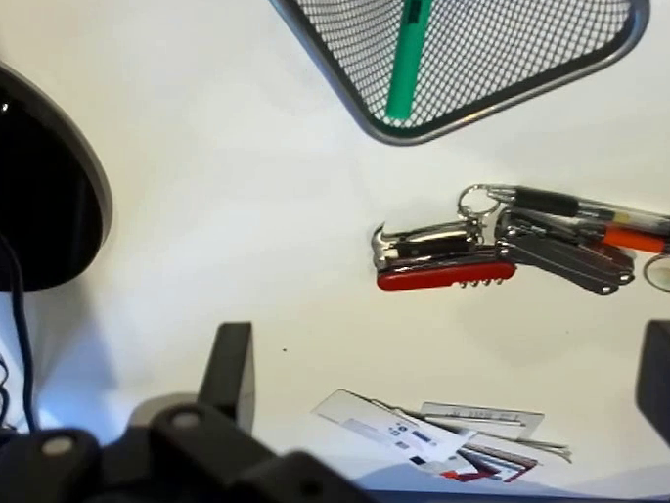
The spot at x=179, y=26 appears at a camera distance of 35.2 centimetres.
The spot at x=552, y=467 appears at a camera distance of 66.9 centimetres.
The spot at x=58, y=459 appears at a camera distance of 10.2 centimetres.
The spot at x=668, y=131 appears at a camera distance of 38.2 centimetres.
The spot at x=642, y=491 appears at a camera distance of 69.4 centimetres.
The spot at x=31, y=352 appears at a camera distance of 57.9 centimetres.
The photo places the spot at x=158, y=287 at a depth of 50.7 centimetres.
